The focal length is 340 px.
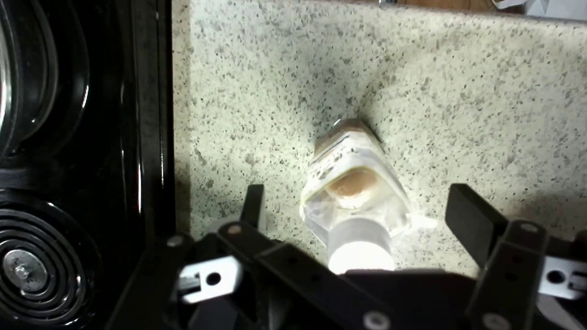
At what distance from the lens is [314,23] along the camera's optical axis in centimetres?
32.2

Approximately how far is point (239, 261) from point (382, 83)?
0.898 feet

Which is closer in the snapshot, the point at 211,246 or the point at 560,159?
the point at 211,246

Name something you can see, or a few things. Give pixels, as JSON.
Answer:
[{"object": "small clear plastic bottle", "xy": [355, 202]}]

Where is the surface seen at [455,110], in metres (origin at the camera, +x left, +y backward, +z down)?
(-0.157, -0.331, -0.055)

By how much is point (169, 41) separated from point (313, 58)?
0.477 ft

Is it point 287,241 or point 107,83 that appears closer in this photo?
point 107,83

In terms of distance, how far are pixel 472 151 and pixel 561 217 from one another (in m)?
0.120

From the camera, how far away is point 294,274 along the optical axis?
3.43 inches

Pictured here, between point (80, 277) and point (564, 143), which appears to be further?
point (80, 277)

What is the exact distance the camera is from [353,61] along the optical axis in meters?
0.328

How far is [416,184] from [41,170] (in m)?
0.391

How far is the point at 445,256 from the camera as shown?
0.382m

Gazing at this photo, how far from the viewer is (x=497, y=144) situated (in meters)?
0.336

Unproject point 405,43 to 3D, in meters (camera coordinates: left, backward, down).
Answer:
(-0.103, -0.318, -0.116)

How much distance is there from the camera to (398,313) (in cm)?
7.5

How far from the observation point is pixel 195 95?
0.357 meters

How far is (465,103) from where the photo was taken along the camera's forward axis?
328mm
